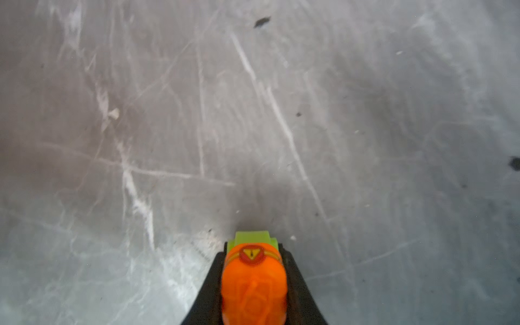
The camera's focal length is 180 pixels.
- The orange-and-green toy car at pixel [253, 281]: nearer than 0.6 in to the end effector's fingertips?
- No
